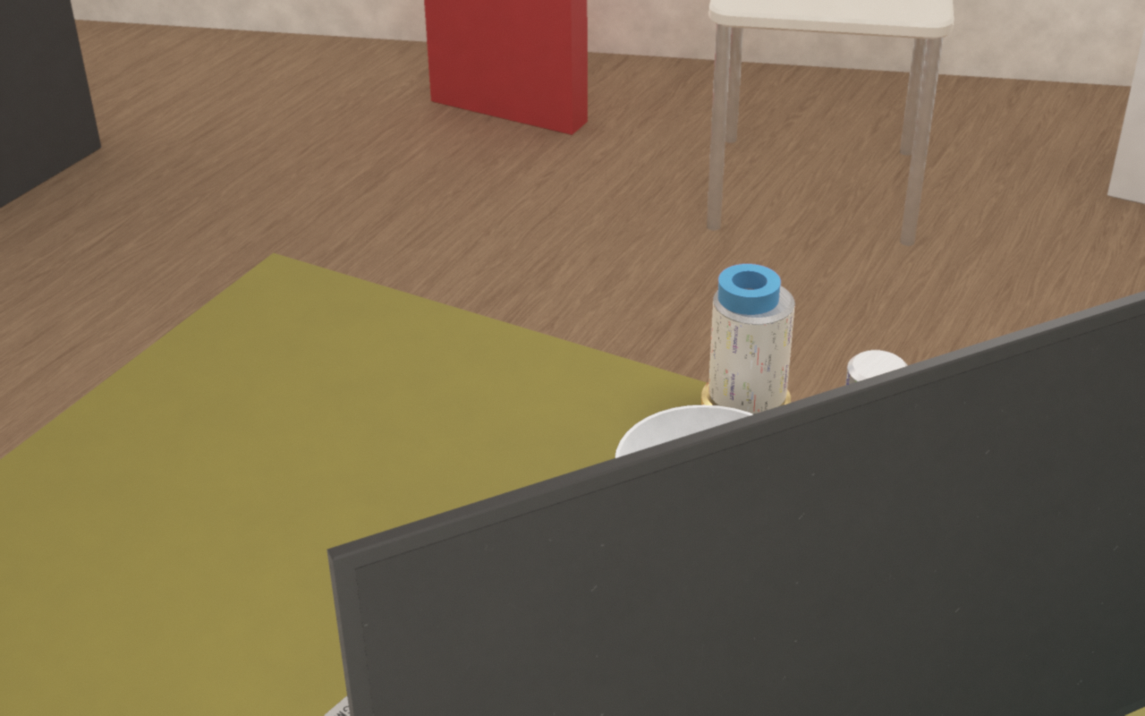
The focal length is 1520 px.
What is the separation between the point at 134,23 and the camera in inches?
153.16

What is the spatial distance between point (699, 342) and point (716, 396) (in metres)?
1.283

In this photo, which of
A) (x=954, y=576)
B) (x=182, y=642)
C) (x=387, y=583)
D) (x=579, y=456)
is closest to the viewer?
(x=387, y=583)

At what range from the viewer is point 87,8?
389.2 centimetres

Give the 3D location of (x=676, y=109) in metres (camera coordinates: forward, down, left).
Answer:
(3.459, -0.565, -0.237)

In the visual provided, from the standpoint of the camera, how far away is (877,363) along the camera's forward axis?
131.5 cm

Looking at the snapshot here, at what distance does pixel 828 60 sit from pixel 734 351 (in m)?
2.401

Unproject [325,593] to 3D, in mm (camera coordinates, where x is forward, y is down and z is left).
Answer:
(1283, 199, 209)

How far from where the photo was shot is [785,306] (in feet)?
4.499

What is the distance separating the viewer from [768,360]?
1.382m

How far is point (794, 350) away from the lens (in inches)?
105.52

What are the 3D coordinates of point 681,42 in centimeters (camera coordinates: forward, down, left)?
(366.6, -76.1, -26.2)

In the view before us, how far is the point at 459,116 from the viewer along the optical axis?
344.0cm

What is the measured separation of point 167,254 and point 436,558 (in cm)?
243.7

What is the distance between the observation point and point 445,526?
65.1cm

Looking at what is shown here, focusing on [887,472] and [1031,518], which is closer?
[887,472]

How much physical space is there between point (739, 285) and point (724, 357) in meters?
0.068

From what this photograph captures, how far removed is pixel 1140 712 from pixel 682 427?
0.458 meters

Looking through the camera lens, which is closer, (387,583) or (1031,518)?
(387,583)

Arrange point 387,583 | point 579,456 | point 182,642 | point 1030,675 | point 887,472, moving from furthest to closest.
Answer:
point 579,456 > point 182,642 > point 1030,675 > point 887,472 > point 387,583

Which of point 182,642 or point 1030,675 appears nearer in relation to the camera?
point 1030,675

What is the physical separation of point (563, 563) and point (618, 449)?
0.652m

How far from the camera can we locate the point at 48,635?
4.089 ft
